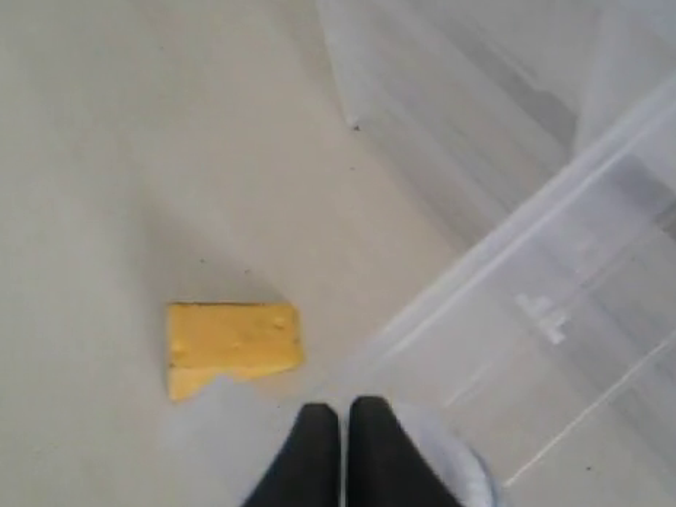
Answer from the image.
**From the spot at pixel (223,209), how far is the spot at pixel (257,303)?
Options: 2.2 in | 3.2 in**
3.2 in

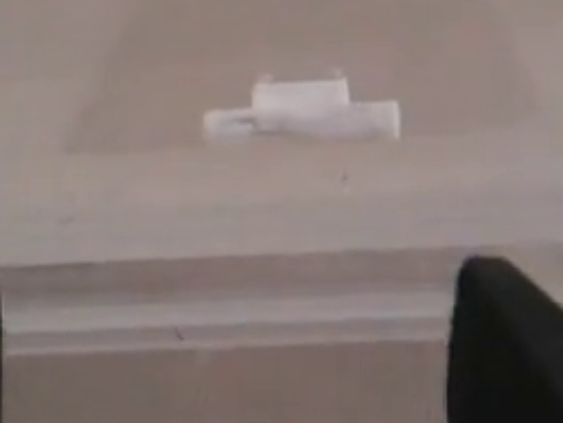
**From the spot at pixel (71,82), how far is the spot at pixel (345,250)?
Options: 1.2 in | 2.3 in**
2.3 in

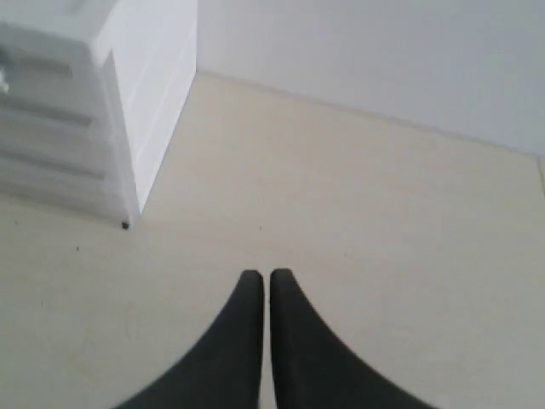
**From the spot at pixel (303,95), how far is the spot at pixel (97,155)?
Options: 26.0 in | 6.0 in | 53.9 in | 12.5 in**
12.5 in

